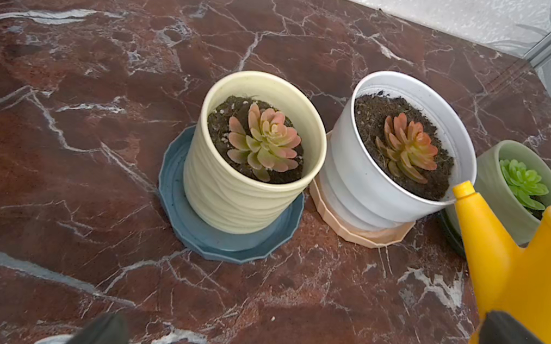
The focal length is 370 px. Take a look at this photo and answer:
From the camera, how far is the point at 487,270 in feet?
0.867

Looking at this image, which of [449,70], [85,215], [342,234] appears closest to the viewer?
[85,215]

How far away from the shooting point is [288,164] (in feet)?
0.971

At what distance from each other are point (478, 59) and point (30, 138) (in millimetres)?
738

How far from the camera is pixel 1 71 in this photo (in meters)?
0.331

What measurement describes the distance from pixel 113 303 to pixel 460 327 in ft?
1.098

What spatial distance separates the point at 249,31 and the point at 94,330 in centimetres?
43.2

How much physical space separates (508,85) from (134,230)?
28.03 inches

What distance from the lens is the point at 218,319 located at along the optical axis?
1.018ft

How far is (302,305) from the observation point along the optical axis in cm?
34.0

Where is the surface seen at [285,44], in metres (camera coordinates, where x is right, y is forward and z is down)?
(0.015, 0.487, -0.165)

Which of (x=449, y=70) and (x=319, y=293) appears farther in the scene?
(x=449, y=70)

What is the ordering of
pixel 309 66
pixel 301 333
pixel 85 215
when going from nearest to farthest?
pixel 85 215
pixel 301 333
pixel 309 66

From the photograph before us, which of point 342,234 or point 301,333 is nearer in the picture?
point 301,333

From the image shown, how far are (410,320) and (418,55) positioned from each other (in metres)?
0.415

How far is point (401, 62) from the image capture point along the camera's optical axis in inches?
22.66

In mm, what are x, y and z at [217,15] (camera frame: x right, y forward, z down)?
(-74, 463, -192)

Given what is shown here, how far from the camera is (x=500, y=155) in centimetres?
41.2

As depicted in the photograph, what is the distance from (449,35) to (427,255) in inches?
18.46

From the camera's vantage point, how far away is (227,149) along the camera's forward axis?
28.9cm

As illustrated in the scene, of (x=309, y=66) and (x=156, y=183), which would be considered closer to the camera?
(x=156, y=183)

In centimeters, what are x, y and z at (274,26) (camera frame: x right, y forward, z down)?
(0.0, 49.5, -19.1)

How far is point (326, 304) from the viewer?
349 millimetres
